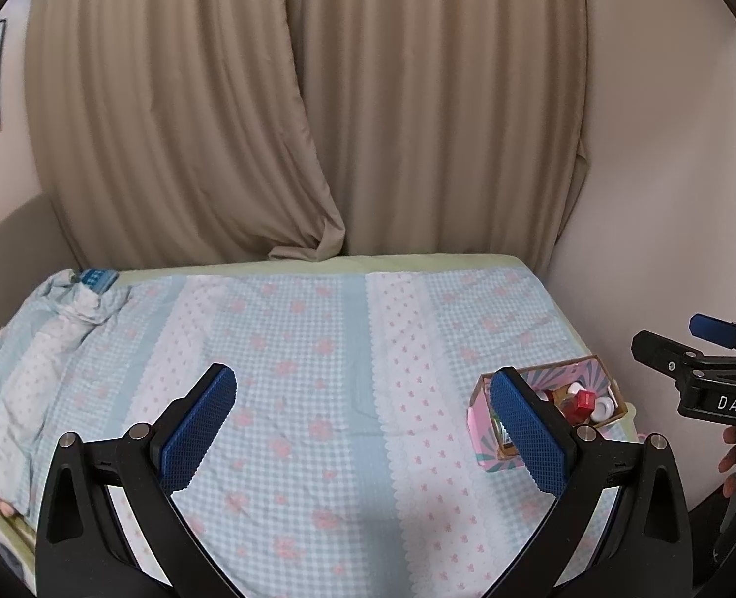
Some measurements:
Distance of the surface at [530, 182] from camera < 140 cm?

yes

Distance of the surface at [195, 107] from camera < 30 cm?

no

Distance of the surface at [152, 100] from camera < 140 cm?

yes

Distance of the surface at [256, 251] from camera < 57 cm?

no

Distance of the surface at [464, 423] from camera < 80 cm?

yes

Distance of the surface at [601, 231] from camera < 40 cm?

no

